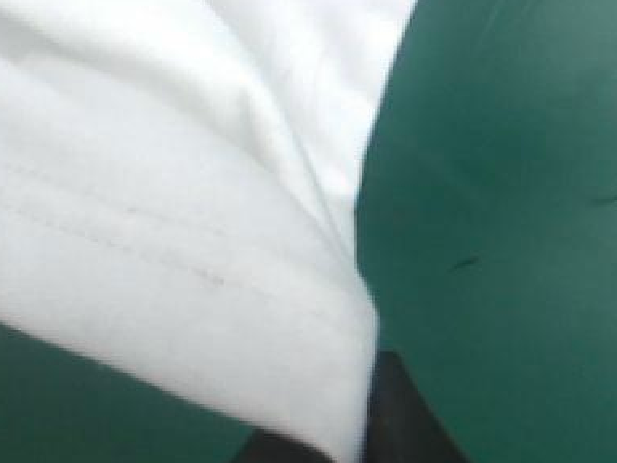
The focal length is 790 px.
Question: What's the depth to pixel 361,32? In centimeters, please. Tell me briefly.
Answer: That's 15.7 cm.

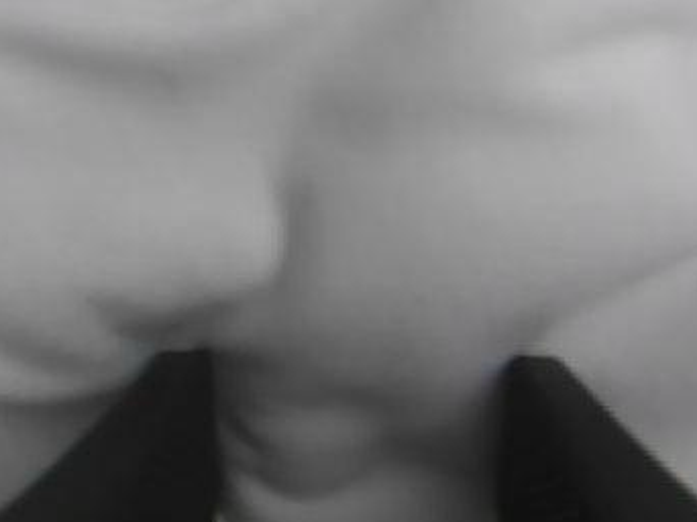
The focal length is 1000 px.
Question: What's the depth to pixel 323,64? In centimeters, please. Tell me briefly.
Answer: That's 11.5 cm.

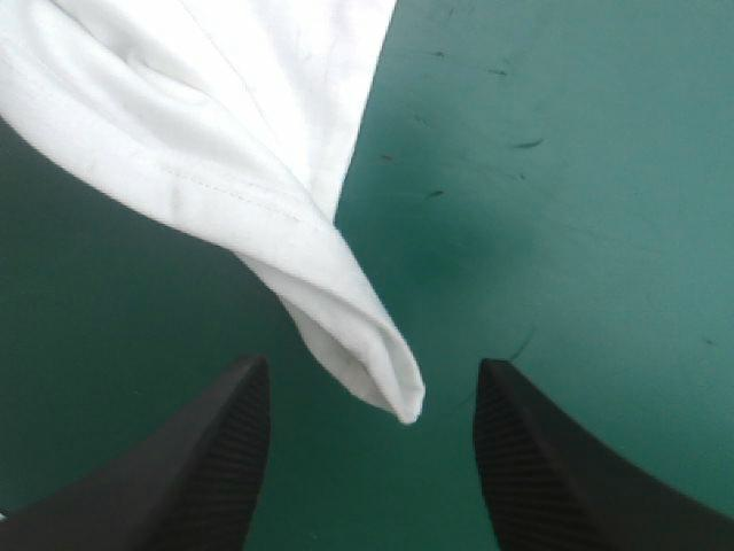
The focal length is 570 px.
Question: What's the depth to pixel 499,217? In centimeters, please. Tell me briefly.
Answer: That's 17.7 cm.

